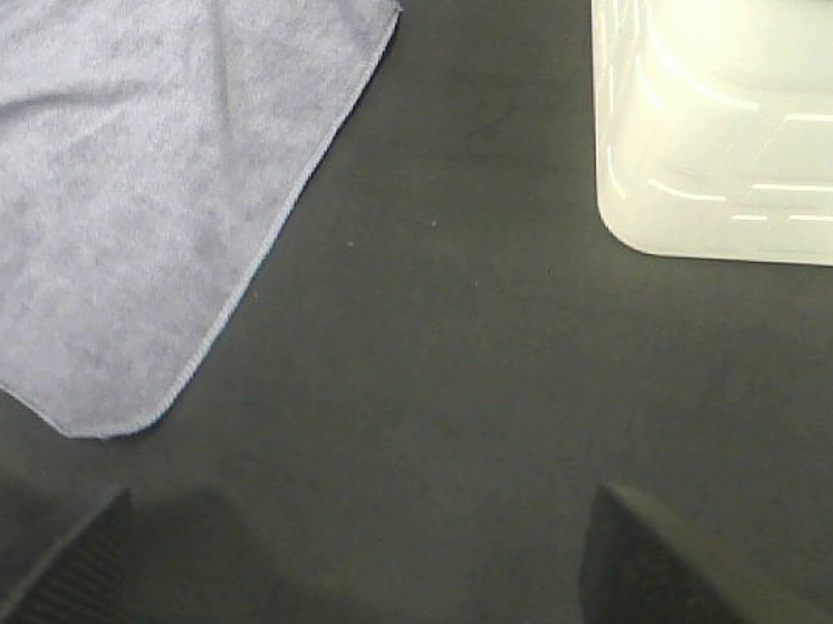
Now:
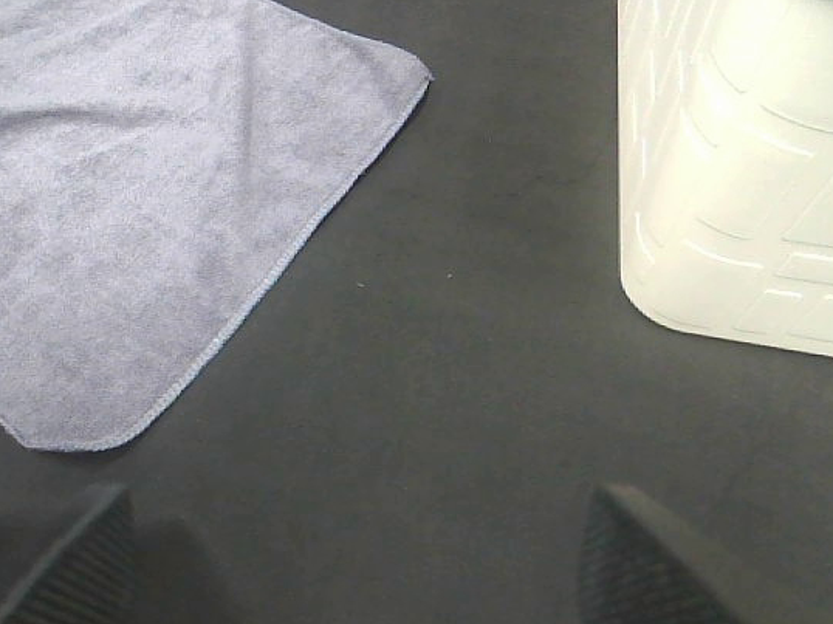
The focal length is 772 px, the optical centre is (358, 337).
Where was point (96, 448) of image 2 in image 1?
[128, 430]
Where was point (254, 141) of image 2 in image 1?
[232, 104]
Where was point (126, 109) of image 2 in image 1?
[103, 86]
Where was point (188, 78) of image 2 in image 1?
[158, 41]
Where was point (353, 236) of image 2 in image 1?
[339, 193]
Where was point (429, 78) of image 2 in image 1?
[399, 9]
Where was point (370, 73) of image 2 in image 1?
[338, 12]
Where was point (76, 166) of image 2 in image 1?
[66, 153]
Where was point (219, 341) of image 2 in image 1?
[224, 315]
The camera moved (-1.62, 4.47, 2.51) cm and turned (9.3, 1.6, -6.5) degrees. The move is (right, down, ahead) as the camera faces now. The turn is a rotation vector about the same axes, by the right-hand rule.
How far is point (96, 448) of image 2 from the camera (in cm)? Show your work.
Match in image 1: (128, 430)
Lens distortion: small
Without the rotation = (128, 430) rotated by (-9.3, -1.6, 6.5) degrees = (80, 533)
Disparity in y = 533 - 448 = 85 px
Pixels from centre = 533 - 337 = 196 px
Depth = (focal length * move down - pixels from centre * move ahead) / disparity = (772 * 4.47 - 196 * 2.51) / 85 = (3450.84 - 491.96) / 85 = 2958.88 / 85 = 34.8 cm
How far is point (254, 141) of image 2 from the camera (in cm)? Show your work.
Match in image 1: (232, 104)
Lens distortion: small
Without the rotation = (232, 104) rotated by (-9.3, -1.6, 6.5) degrees = (234, 221)
Disparity in y = 221 - 141 = 80 px
Pixels from centre = 221 - 337 = -116 px
Depth = (focal length * move down - pixels from centre * move ahead) / disparity = (772 * 4.47 - (-116) * 2.51) / 80 = (3450.84 - (-291.16)) / 80 = 3742 / 80 = 46.8 cm
